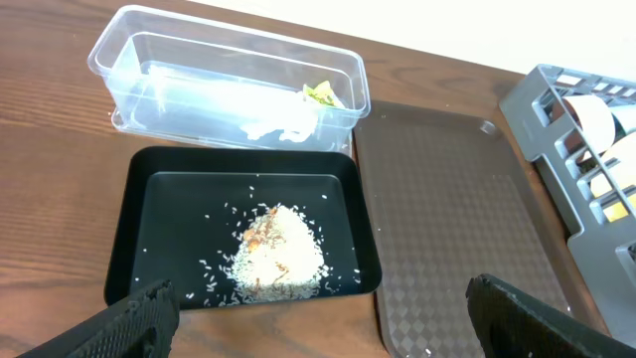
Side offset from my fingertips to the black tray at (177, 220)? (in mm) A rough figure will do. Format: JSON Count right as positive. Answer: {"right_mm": -165}
